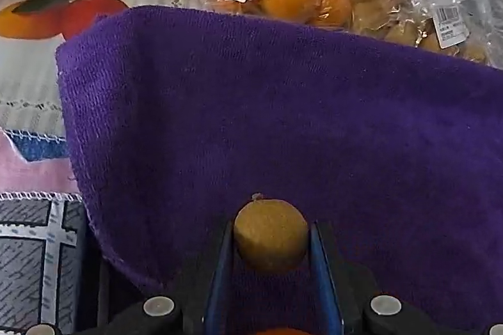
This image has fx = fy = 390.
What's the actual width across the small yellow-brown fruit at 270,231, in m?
0.023 meters
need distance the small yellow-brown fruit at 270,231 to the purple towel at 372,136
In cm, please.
9.5 centimeters
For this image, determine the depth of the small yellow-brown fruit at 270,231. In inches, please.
4.3 inches
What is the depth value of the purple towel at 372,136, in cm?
18.7 centimeters
